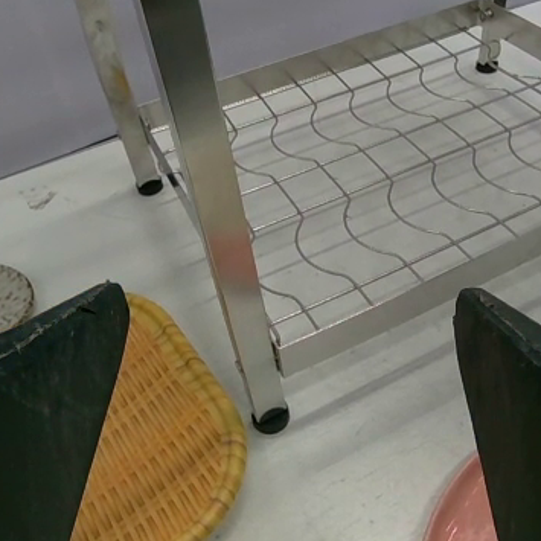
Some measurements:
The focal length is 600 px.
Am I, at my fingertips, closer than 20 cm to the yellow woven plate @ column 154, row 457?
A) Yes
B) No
B

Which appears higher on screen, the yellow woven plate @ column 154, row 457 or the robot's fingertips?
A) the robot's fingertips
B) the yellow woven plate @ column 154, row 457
A

